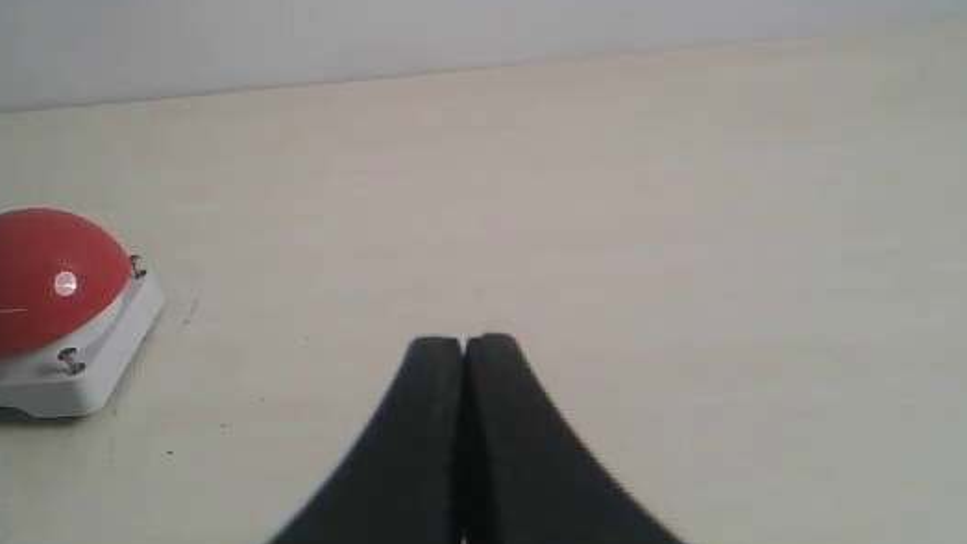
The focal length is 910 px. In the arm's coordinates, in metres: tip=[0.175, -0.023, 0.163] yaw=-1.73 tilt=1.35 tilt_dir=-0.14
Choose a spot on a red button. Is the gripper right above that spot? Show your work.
Red button: at (26, 276)
Where the gripper would land: below the picture
Gap right in the picture ≈ -0.193 m
Gap up in the picture ≈ 0.216 m
Picture right, in the arm's axes = (cos(yaw), sin(yaw)) = (cos(-1.73), sin(-1.73)) = (-0.159, -0.987)
Picture up, in the arm's axes = (-sin(yaw), cos(yaw)) = (0.987, -0.159)
Move = gap right * picture right + gap up * picture up = -0.193 * (-0.159, -0.987) + 0.216 * (0.987, -0.159) = (0.244, 0.156) m
Goal = tip + move = (0.175, -0.023) + (0.244, 0.156) = (0.419, 0.133) m
Distance to move = sqrt(0.244^2 + 0.156^2) = 0.290 m
Lined up (within 0.02 m)? 0.290 >= 0.02, so no
